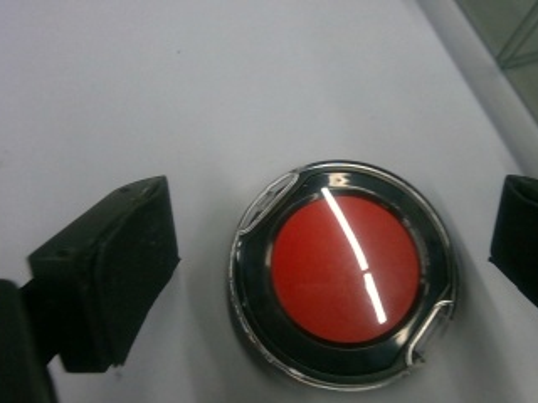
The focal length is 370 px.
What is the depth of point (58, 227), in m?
0.106
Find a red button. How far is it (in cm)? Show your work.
Position in the image: (345, 257)
Edge pixels: (274, 250), (416, 287)
Size in pixels = √((416 − 274)² + (287 − 250)²) = 147 px
Real size ≈ 3.9 cm
Distance from the camera = focal length × real size / size in pixels = 370 × 3.9 / 147 = 9.8 cm
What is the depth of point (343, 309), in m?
0.094
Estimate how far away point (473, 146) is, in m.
0.122
